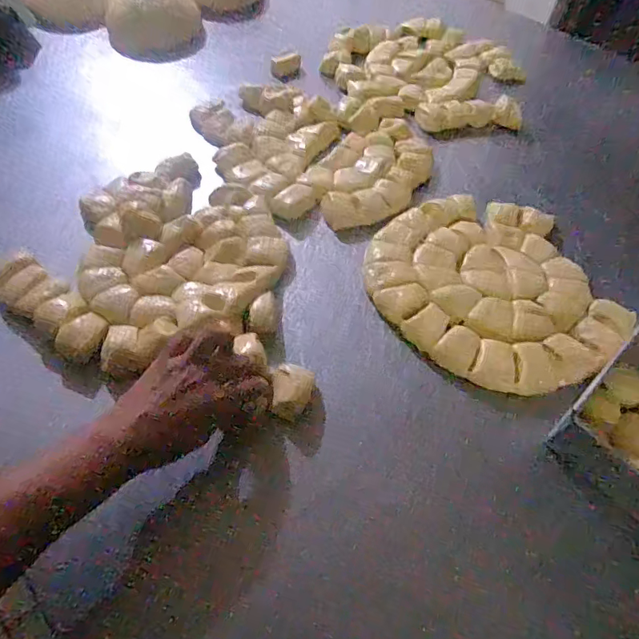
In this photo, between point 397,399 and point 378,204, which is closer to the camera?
point 397,399

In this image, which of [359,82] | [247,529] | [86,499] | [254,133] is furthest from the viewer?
[359,82]

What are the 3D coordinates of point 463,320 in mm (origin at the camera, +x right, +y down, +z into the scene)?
(153, 1, 502)

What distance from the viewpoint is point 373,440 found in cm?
44.4

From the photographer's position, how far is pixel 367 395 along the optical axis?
1.519 feet

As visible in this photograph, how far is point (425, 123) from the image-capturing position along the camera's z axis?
28.15 inches

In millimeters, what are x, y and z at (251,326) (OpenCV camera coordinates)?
(-69, 7, 477)

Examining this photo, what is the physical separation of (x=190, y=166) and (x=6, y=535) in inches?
19.04

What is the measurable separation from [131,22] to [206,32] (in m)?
0.135

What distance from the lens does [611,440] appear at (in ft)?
1.375

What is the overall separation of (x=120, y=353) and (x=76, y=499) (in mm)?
173

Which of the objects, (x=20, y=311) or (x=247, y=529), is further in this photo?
(x=20, y=311)

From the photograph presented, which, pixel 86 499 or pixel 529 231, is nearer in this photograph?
pixel 86 499

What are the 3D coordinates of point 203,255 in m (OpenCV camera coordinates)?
(-0.130, -0.072, 0.531)

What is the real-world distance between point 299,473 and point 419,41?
803 mm

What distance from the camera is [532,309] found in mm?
506

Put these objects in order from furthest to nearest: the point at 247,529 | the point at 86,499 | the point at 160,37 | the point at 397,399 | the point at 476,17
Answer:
the point at 476,17
the point at 160,37
the point at 397,399
the point at 247,529
the point at 86,499

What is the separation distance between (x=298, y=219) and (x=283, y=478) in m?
0.321

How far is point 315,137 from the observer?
0.673 m

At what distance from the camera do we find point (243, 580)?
0.369 metres

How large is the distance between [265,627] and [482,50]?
92.9cm

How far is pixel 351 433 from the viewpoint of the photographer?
444 mm

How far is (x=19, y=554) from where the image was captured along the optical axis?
0.278 metres
